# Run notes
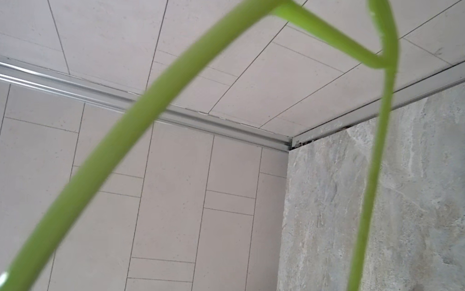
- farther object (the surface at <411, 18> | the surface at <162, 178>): the surface at <162, 178>
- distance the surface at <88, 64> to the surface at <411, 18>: 19 inches
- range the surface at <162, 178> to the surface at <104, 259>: 7 inches
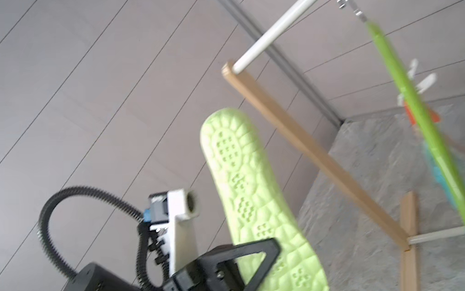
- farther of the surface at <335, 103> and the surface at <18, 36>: the surface at <335, 103>
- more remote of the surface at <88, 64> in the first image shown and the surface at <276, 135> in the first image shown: the surface at <276, 135> in the first image shown
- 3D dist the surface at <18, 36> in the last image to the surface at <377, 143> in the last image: 34 inches
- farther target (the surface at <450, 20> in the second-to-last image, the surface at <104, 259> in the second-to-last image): the surface at <104, 259> in the second-to-last image
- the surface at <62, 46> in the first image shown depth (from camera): 20 inches
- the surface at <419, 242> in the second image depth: 21 inches
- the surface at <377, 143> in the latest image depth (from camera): 31 inches
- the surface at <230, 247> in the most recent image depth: 12 inches
